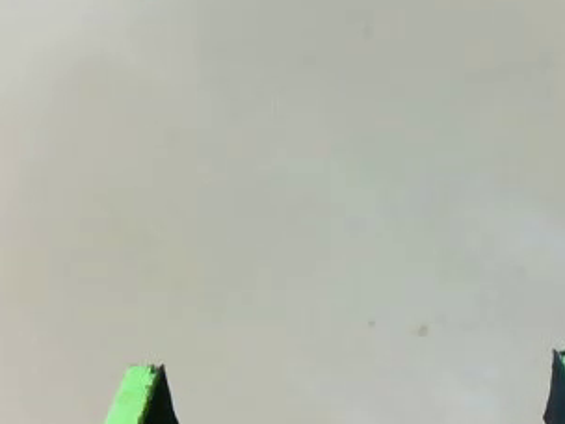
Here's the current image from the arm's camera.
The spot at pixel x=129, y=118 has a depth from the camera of 0.455 meters.
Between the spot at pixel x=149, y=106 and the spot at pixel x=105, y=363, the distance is 0.175 meters.
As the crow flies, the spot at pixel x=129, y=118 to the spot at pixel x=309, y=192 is 0.153 meters.
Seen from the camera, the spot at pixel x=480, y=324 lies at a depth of 0.311 meters.
